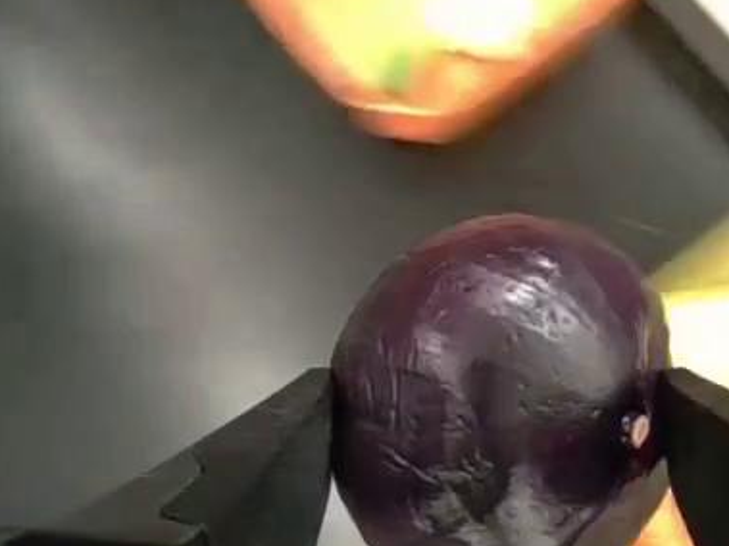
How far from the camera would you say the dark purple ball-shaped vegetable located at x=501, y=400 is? 8.6 centimetres
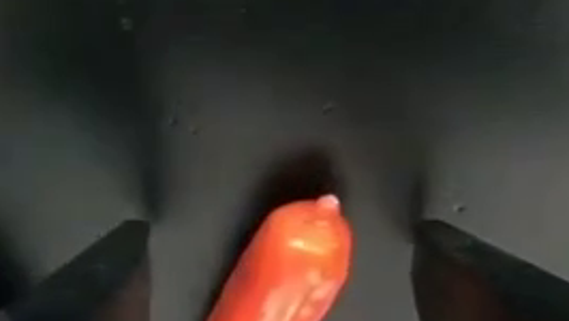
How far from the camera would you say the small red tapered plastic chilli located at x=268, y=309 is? 10.5 centimetres
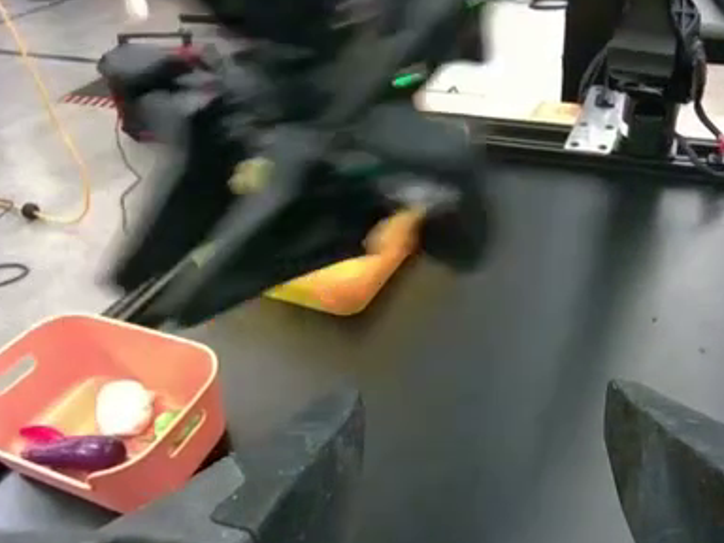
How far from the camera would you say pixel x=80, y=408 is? 45.4 centimetres
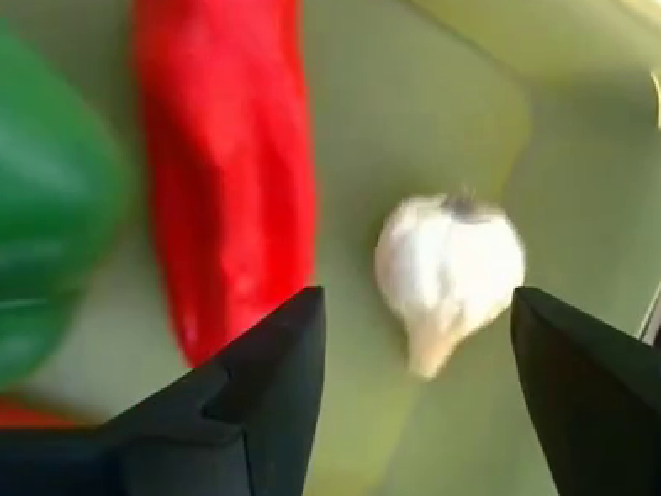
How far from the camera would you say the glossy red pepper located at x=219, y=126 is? 12.7 centimetres
